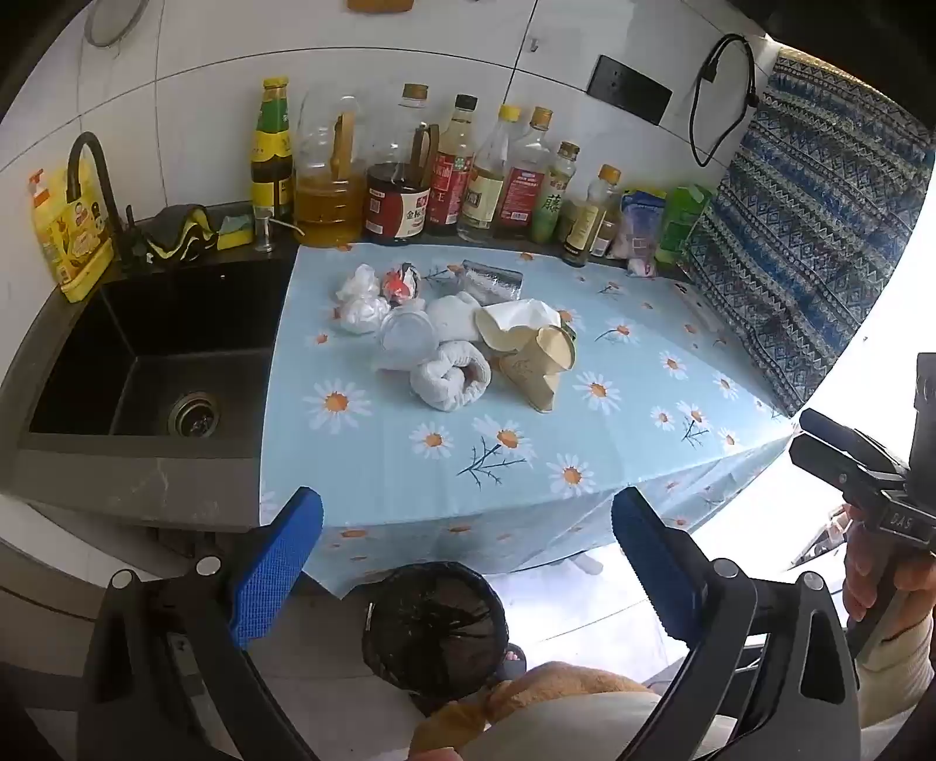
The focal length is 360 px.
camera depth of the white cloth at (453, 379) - 0.339 m
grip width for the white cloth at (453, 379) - 0.070 m
